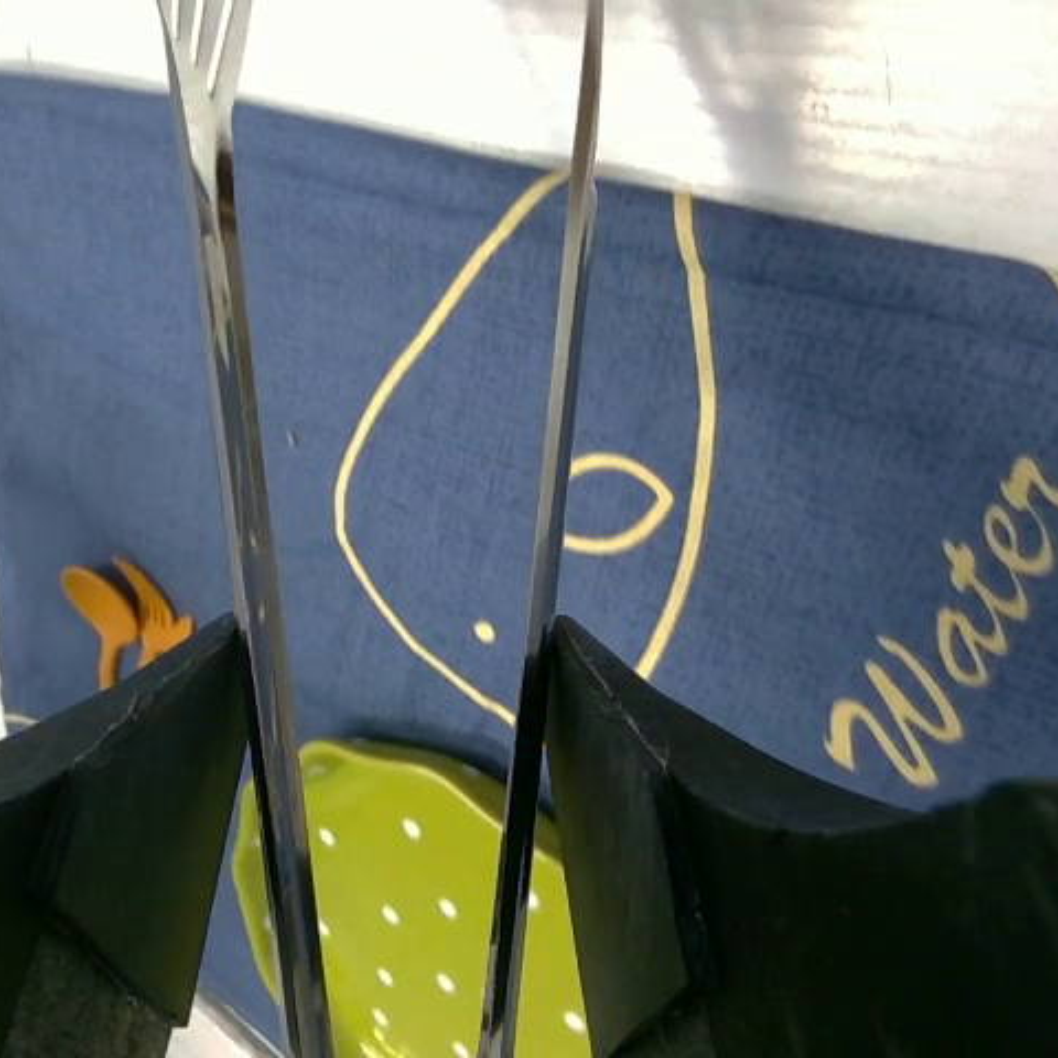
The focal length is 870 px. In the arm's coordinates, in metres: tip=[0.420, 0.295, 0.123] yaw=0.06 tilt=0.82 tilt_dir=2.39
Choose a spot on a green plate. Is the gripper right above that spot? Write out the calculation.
Green plate: pixel (411, 904)
Going straight down, the gripper lands at: (636, 501)
Gap right in the image ≈ -0.077 m
Gap up in the image ≈ -0.170 m
Image right, in the arm's axes = (cos(yaw), sin(yaw)) = (cos(0.06), sin(0.06)) = (0.998, 0.060)
Image up, in the arm's axes = (-sin(yaw), cos(yaw)) = (-0.060, 0.998)
Move = gap right × image right + gap up × image up = -0.077 × (0.998, 0.060) + (-0.170) × (-0.060, 0.998) = (-0.067, -0.174) m
New position = tip + move = (0.420, 0.295) + (-0.067, -0.174) = (0.353, 0.121) m
Distance to move = √((-0.067)² + (-0.174)²) = 0.186 m
Lined up (within 0.02 m)? 0.186 ≥ 0.02, so no
